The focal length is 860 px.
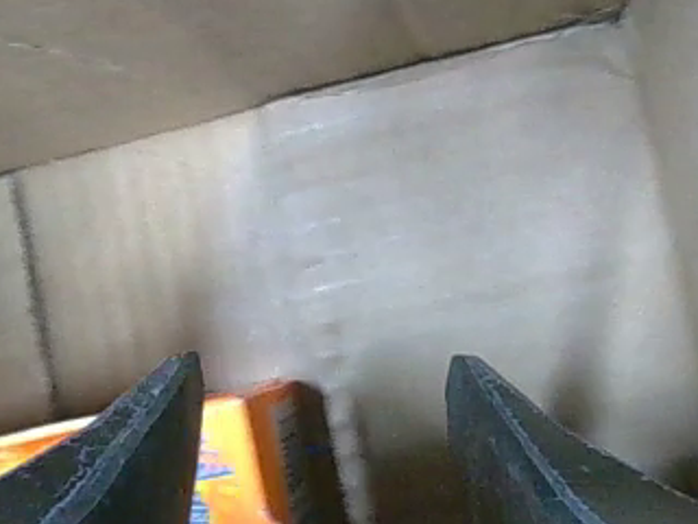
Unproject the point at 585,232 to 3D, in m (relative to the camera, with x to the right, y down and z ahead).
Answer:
(0.064, -0.008, 0.231)

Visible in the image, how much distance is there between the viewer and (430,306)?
0.236 m

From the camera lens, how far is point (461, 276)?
23.6cm

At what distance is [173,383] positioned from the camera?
0.419ft

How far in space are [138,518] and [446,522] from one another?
0.460ft

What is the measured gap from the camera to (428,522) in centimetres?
22.5

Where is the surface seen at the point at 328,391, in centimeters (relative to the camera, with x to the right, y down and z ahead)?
(-0.6, 3.6, 23.8)

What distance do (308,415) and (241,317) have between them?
0.037m

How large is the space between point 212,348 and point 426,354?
63 millimetres

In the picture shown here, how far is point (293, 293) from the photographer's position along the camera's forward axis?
0.247 metres

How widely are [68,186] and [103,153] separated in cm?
1.6

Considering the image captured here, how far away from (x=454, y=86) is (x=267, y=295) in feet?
0.267

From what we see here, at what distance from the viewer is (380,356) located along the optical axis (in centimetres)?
23.7

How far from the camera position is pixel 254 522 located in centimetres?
18.8

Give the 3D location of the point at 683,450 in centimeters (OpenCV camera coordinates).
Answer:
(8.4, 4.7, 21.3)

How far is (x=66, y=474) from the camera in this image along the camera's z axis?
0.305ft

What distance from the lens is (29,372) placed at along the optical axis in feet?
0.864

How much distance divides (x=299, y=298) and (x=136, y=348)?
53 millimetres
